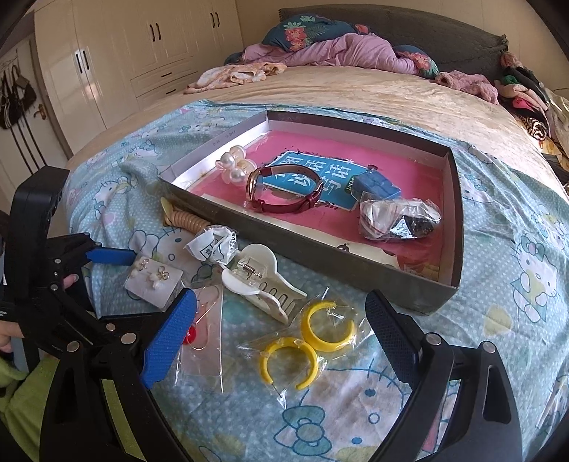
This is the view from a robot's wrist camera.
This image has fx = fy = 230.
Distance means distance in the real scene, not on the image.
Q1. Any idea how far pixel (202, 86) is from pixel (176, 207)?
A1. 102.5 cm

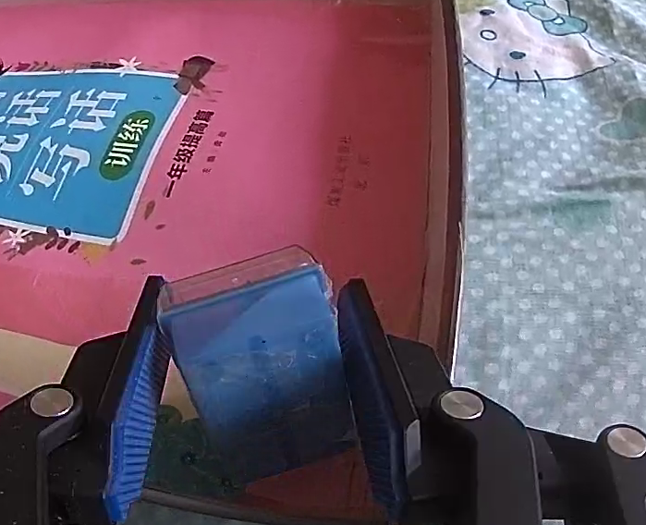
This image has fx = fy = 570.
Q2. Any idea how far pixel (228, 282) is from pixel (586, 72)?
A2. 18.6 cm

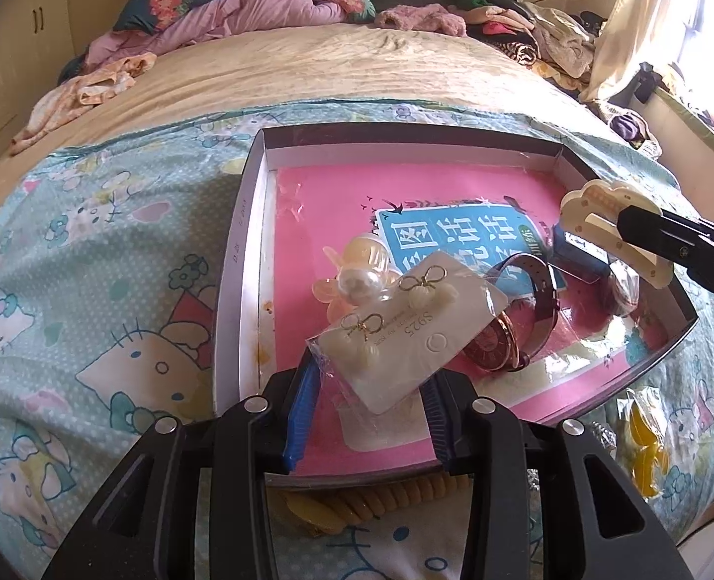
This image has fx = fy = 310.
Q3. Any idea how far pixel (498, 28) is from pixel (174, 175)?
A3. 164.8 cm

